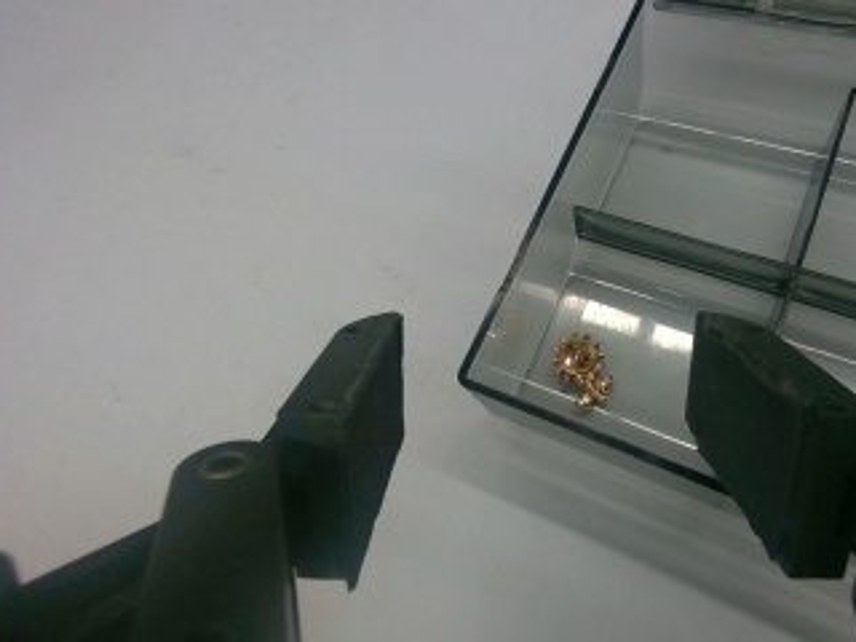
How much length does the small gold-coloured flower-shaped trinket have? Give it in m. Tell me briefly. The overall length of the small gold-coloured flower-shaped trinket works out to 0.019 m.
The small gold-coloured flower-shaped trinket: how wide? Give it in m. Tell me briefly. The true width of the small gold-coloured flower-shaped trinket is 0.012 m.
